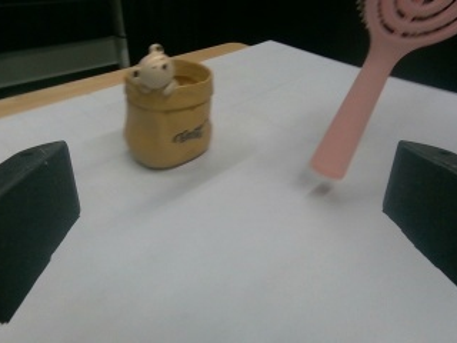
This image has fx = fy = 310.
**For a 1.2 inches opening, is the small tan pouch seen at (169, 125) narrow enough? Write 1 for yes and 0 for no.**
0

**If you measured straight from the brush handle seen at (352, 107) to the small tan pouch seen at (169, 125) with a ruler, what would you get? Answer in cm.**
14.3 centimeters.

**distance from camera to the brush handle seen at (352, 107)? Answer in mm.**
229 millimeters.

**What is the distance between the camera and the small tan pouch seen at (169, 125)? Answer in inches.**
10.2 inches.

